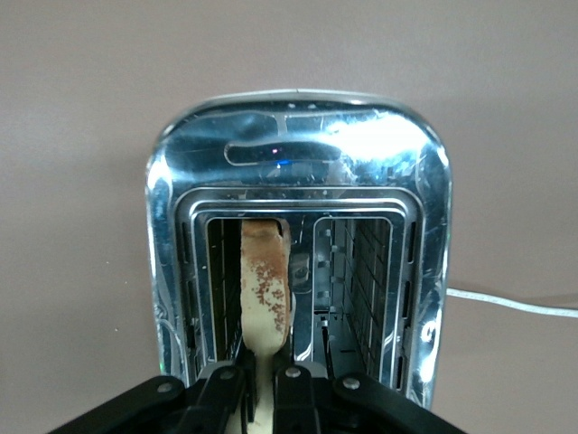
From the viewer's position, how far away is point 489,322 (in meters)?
0.38

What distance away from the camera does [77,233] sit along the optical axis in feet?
1.18

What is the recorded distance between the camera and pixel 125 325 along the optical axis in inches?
15.18

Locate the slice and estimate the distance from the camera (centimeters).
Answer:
(265, 289), 13.9 centimeters

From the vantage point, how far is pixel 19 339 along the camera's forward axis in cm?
39.2

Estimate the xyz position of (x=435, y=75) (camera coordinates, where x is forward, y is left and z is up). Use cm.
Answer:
(31.6, -13.2, 13.0)

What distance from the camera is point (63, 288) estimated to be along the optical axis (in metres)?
0.38

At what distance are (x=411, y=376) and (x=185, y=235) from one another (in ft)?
0.46

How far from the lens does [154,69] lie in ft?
1.04

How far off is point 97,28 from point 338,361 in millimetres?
355

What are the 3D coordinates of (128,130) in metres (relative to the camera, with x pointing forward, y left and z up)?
(0.331, 0.155, 0.084)

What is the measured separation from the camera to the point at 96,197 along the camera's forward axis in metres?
0.35

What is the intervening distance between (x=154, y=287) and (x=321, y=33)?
257mm

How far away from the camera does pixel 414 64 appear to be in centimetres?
31.4

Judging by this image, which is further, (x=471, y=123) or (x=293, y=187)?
(x=471, y=123)

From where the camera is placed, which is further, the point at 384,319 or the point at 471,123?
the point at 471,123

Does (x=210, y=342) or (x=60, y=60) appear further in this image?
(x=60, y=60)

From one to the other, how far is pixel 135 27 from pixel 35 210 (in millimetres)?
207
